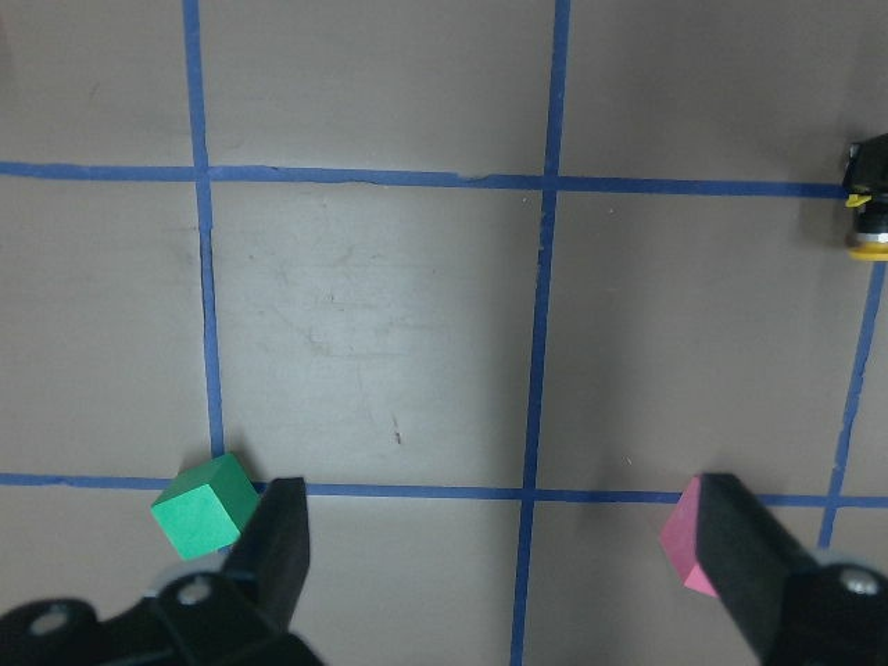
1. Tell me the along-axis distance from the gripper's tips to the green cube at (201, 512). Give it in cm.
About 26.5 cm.
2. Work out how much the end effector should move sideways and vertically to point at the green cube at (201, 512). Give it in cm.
19.4 cm to the left / 14.6 cm down.
